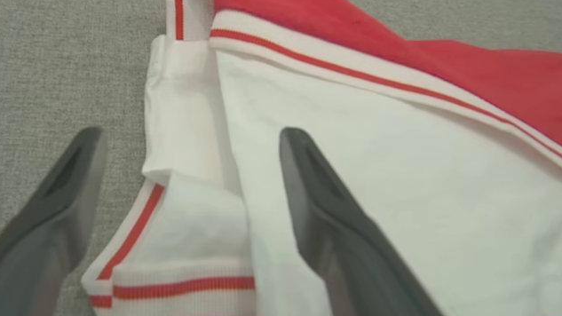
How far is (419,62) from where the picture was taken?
0.198m

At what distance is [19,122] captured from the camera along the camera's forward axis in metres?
0.153

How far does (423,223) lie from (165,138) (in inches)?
3.76

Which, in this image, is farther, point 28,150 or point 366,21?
point 366,21

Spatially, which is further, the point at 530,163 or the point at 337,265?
the point at 530,163

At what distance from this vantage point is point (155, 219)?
0.408 feet

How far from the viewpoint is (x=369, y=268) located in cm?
7.7

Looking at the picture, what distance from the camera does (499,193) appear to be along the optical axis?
0.180 m

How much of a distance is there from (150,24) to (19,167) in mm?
100

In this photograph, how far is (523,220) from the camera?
0.178 meters

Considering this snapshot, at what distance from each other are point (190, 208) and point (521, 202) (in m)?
0.125

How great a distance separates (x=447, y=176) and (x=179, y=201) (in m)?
0.102

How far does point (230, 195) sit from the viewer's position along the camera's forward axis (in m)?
0.136

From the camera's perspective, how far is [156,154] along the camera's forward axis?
15.5cm

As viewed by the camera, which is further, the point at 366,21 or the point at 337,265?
the point at 366,21

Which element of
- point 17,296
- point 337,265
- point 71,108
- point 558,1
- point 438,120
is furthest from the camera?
point 558,1

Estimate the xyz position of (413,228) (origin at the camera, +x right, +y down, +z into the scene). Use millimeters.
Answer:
(44, 24, 164)

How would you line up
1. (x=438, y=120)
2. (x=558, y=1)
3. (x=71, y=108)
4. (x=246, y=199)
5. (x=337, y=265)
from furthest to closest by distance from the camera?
(x=558, y=1) > (x=438, y=120) > (x=71, y=108) > (x=246, y=199) > (x=337, y=265)

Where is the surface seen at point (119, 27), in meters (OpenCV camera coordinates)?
(-0.079, -0.064, 0.199)

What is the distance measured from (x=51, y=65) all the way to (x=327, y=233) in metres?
0.151

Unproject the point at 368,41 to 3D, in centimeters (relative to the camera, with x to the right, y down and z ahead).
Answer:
(3.7, -5.0, 19.4)

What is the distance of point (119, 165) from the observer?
15.8 cm
